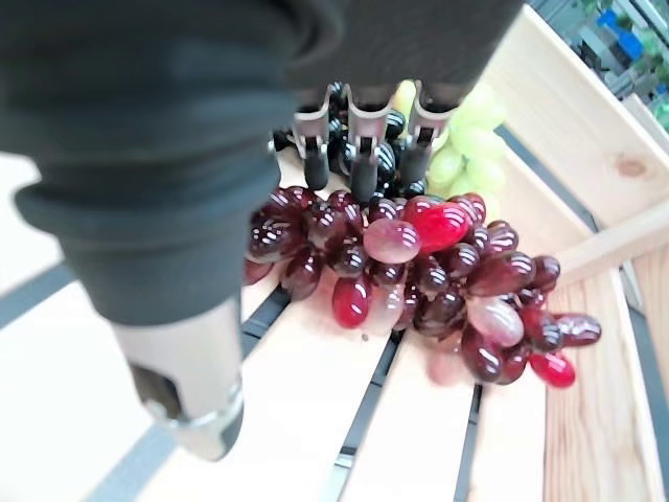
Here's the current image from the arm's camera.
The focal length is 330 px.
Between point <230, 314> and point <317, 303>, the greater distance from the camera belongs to point <317, 303>.
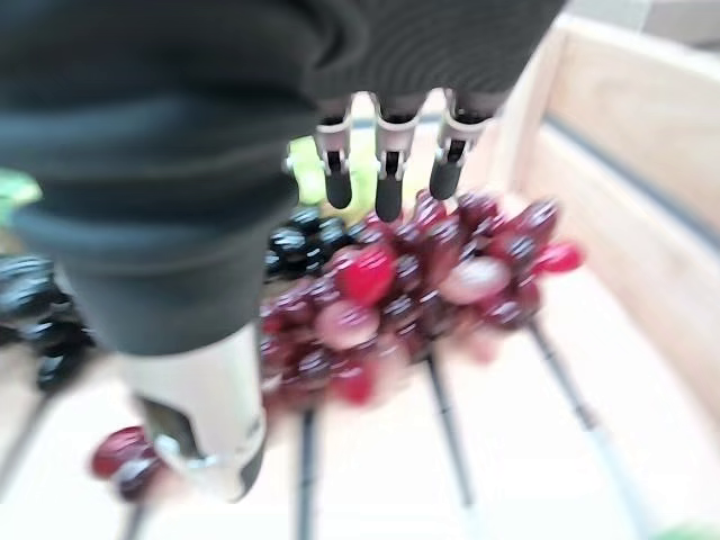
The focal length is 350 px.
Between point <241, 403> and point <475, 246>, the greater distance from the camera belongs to point <475, 246>.
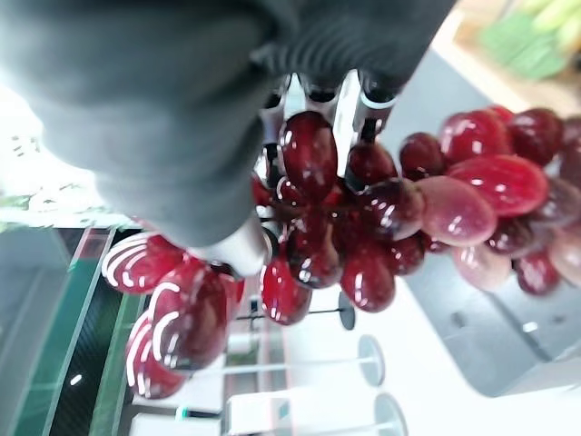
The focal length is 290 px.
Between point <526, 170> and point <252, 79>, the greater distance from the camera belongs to point <526, 170>.
